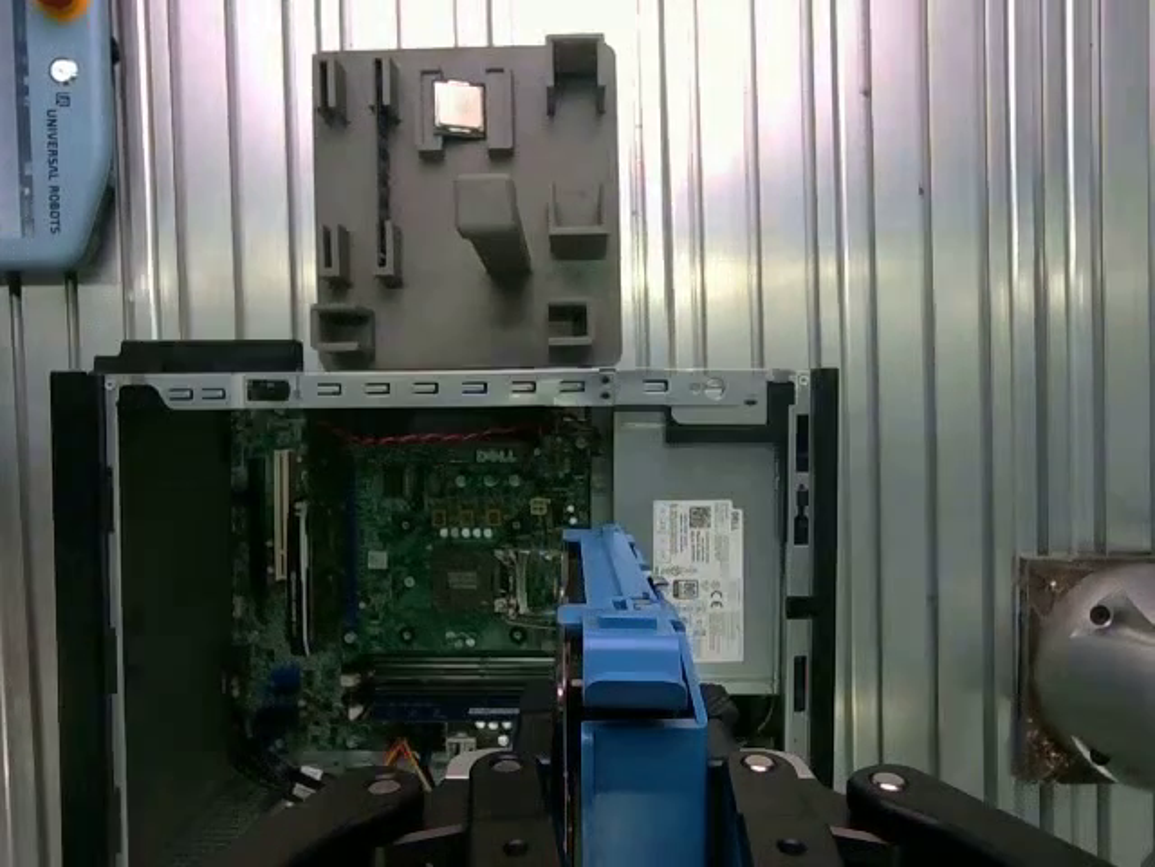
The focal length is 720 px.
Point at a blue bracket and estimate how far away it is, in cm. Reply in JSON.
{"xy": [643, 723], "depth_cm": 12.4}
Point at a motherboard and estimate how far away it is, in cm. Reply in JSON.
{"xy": [399, 540], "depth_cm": 48.1}
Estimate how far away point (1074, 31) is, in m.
0.49
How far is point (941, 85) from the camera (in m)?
0.49
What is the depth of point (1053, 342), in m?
0.50
